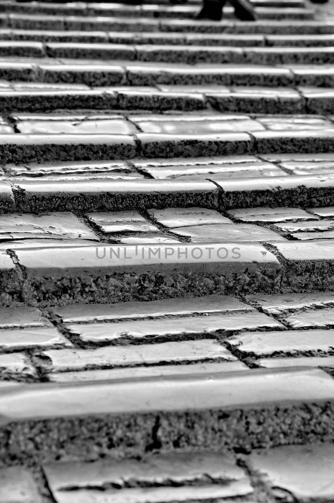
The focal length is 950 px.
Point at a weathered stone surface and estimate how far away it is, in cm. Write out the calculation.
Location: (147, 262)
Edge pixels: (28, 274), (279, 266)
Size in pixels = √((279 - 28)² + (274 - 266)²) = 251 px
Actual size ≈ 62.8 cm
Depth = focal length × actual size / size in pixels = 950 × 62.8 / 251 = 237.7 cm
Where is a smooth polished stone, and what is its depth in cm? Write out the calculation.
Location: (172, 328)
Edge pixels: (72, 334), (281, 323)
Size in pixels = √((281 - 72)² + (334 - 323)²) = 209 px
Actual size ≈ 48.1 cm
Depth = focal length × actual size / size in pixels = 950 × 48.1 / 209 = 218.6 cm
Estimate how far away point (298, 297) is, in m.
2.424
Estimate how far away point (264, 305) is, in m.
2.365
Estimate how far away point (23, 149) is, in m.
2.983
